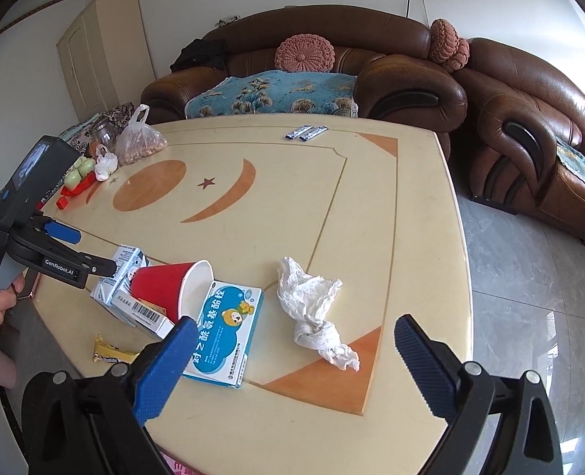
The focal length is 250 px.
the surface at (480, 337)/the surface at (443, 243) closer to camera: surface at (443, 243)
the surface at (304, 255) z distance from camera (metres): 0.31
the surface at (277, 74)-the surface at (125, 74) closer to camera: surface at (277, 74)
